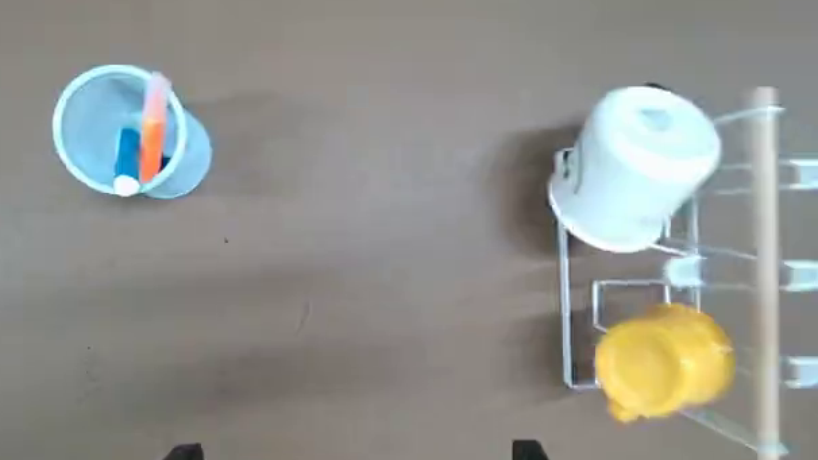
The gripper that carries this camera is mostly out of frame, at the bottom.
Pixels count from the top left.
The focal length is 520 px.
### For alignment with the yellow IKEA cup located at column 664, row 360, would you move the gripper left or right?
Looks like right.

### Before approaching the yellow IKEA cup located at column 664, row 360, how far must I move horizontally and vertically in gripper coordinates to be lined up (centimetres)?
The gripper should go 18.8 cm right and 3.3 cm down.

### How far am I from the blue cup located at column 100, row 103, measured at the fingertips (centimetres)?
About 35.4 cm straight-line.

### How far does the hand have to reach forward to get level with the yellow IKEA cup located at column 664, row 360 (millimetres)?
Approximately 186 mm.

